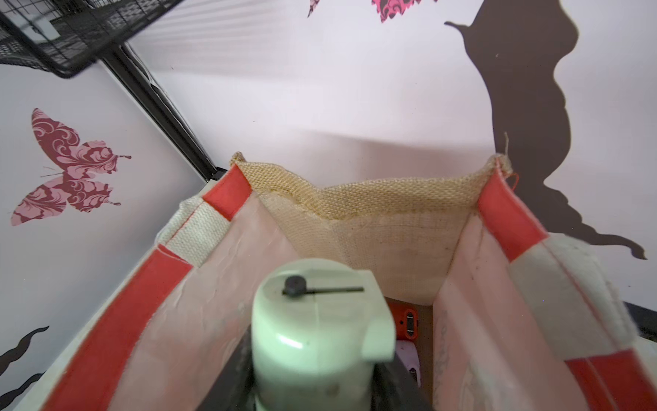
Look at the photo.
Q1. At what distance from the camera does the spot at (222, 48) appear in centimeters? Round it.
A1. 32

Q2. I'd like the distance from the camera to the spot at (145, 262). [centimeters] Round it.
A2. 16

Q3. Find which of the spot at (331, 410) and the spot at (420, 259) lies farther from the camera.
A3. spot at (420, 259)

Q4. How far off is the spot at (298, 398) from the spot at (420, 259) in centimeters? Round it.
A4. 17

